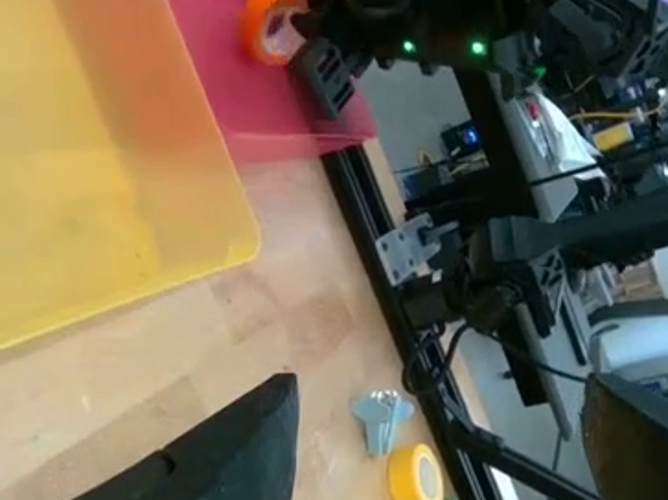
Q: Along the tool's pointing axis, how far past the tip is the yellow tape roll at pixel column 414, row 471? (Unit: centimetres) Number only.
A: 33.8
